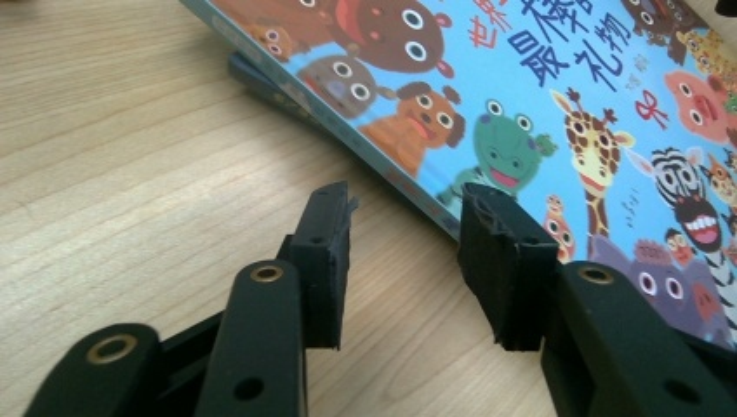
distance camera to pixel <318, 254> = 3 inches.
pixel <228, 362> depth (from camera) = 2 inches.
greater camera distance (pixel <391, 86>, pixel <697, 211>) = Pixel <697, 211>.
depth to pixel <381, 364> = 5 inches.
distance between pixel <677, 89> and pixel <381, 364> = 9 inches.
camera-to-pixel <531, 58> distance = 7 inches.
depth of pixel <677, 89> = 9 inches.
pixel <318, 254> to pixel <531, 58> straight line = 6 inches.
